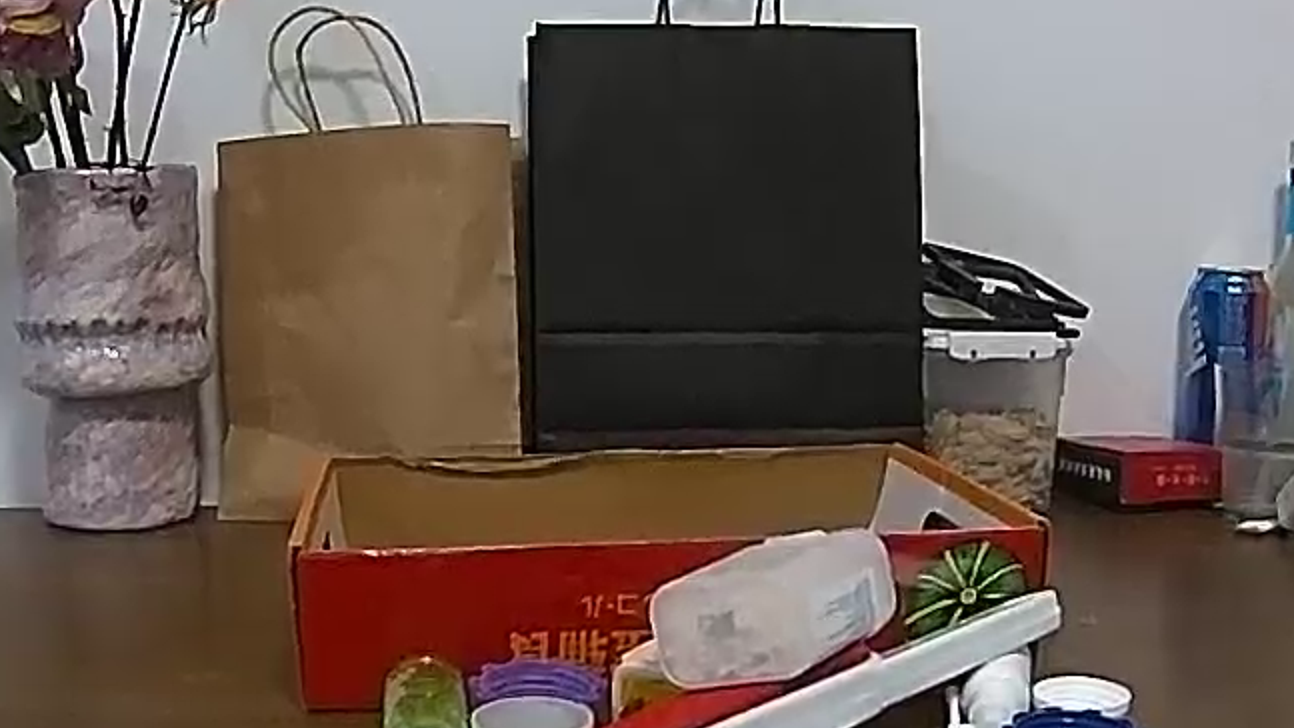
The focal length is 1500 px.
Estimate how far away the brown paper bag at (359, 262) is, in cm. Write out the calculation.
True span ≈ 20.7 cm
Edge pixels: (217, 266), (515, 259)
Span in the image = √((515 - 217)² + (266 - 259)²) = 298 px
Depth = focal length × true span / span in the image = 1500 × 20.7 / 298 = 104.2 cm
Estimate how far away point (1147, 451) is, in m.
0.955
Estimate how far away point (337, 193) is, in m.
0.989
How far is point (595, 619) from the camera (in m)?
0.612
